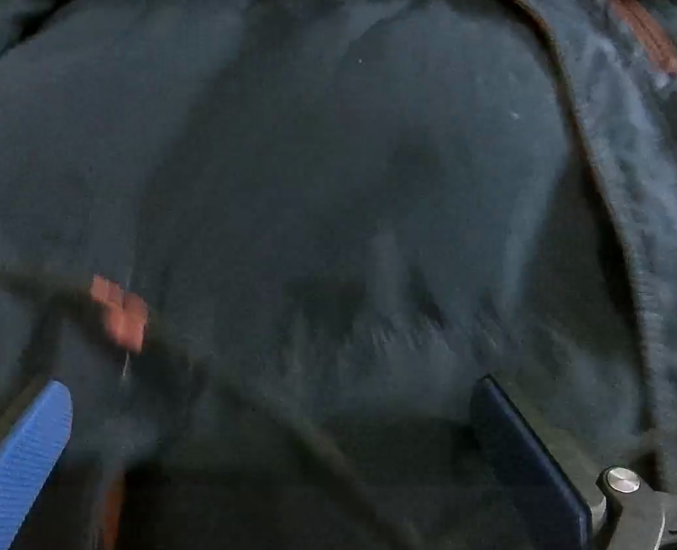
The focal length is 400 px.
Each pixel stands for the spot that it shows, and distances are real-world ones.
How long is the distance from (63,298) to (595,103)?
0.218 m

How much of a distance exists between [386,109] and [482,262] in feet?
0.199

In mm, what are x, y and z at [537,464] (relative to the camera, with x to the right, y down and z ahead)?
(42, 39, 76)

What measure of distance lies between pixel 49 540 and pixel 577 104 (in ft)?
0.804

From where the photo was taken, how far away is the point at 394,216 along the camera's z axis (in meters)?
0.126

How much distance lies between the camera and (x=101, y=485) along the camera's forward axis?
9.4 cm

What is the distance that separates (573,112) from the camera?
15.2 cm

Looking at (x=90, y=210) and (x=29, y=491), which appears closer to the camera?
(x=29, y=491)

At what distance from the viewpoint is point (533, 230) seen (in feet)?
0.432

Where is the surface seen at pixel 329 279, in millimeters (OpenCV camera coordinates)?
(-2, 1, 119)

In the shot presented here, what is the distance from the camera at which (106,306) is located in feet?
0.367

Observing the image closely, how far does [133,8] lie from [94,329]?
14.2 cm

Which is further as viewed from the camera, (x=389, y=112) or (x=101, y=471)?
(x=389, y=112)

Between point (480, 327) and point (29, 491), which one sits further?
point (480, 327)

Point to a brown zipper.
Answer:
[645, 38]

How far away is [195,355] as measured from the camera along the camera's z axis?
0.110m

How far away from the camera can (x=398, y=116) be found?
138mm

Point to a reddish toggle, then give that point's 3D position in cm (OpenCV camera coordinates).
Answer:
(120, 313), at (-6.2, 1.2, 11.2)

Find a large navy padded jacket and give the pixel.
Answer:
(337, 181)

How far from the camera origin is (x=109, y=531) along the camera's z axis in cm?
9.1
